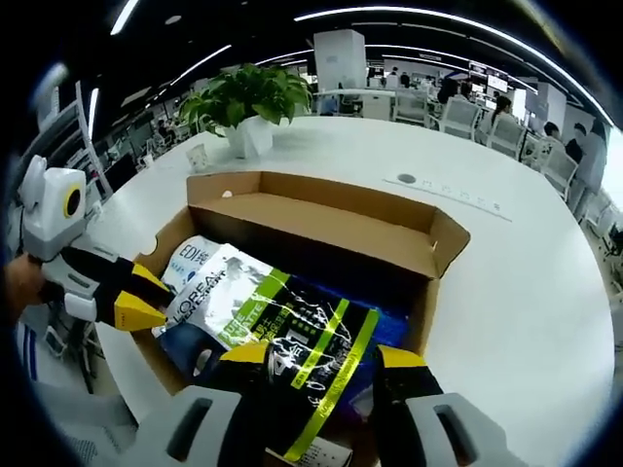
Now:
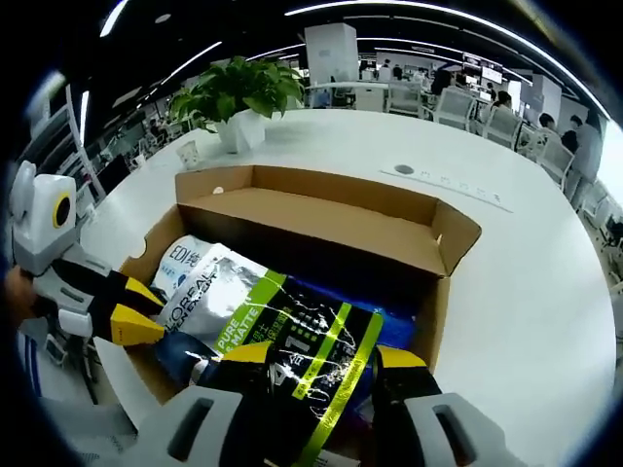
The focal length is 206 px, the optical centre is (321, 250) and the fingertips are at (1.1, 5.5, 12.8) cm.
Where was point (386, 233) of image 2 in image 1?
[386, 240]
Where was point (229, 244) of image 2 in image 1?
[237, 245]
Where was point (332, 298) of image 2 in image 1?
[332, 295]
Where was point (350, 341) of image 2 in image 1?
[346, 335]
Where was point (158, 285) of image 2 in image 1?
[167, 281]
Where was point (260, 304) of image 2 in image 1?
[265, 299]
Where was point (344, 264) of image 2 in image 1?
[343, 265]
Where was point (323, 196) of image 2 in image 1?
[328, 203]
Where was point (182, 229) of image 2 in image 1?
[193, 229]
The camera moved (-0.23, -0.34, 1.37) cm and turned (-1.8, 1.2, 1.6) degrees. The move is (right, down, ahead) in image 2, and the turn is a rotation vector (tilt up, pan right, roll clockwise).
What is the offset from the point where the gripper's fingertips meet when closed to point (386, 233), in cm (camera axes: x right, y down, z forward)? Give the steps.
In image 1: (386, 240)
Lens distortion: small
Corrected for the turn = (386, 240) rotated by (1.8, -1.2, -1.6) degrees = (381, 232)
Shift in x = 381 − 386 = -5 px, too small to triangulate
Depth ≈ 17.8 cm
Right of the camera ≈ 5.8 cm
Down from the camera ≈ -1.5 cm
From the fingertips = (right, down, depth) − fingertips = (5.8, -1.5, 17.8) − (1.1, 5.5, 12.8) = (4.7, -7.0, 5.0) cm
Between the fingers? no
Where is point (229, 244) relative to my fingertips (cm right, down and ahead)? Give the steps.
In image 1: (237, 245)
Lens distortion: small
Corrected for the turn = (237, 245) rotated by (1.8, -1.2, -1.6) degrees = (232, 241)
Shift in x = 232 − 229 = 3 px, too small to triangulate
Depth ≈ 20.0 cm
Right of the camera ≈ -9.7 cm
Down from the camera ≈ -0.7 cm
From the fingertips = (right, down, depth) − fingertips = (-9.7, -0.7, 20.0) − (1.1, 5.5, 12.8) = (-10.8, -6.2, 7.2) cm
Between the fingers? no
